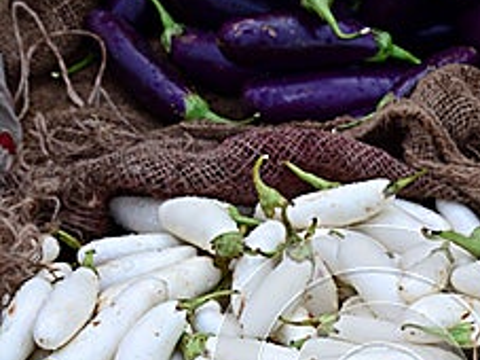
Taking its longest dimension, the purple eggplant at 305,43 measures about 0.5 feet.
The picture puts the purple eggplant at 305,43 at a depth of 5.3 feet.
